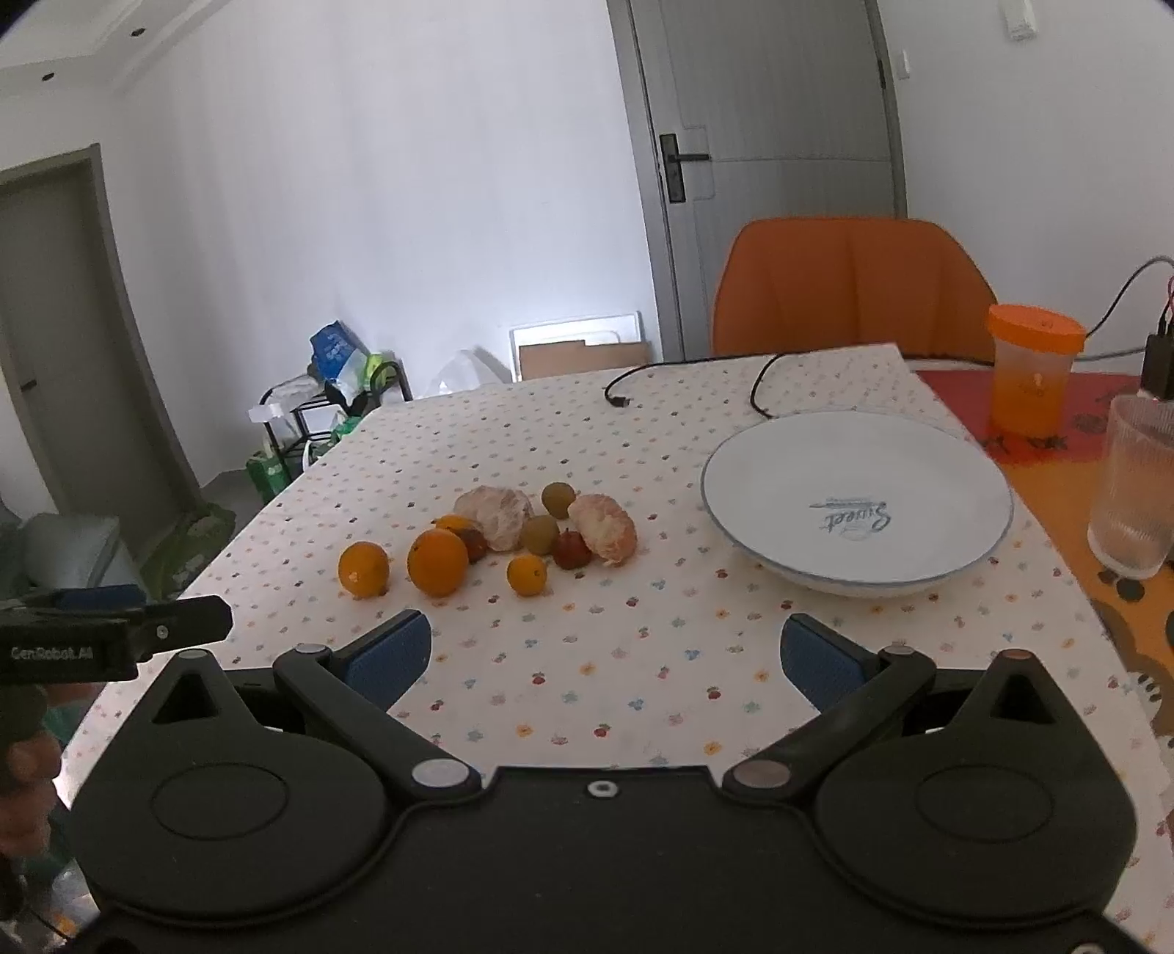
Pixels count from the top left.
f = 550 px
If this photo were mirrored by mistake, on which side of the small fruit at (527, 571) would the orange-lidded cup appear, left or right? Left.
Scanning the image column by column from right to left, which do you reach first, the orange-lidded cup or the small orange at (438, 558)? The orange-lidded cup.
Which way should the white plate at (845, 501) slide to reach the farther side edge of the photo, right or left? Left.
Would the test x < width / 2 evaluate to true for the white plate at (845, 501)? No.
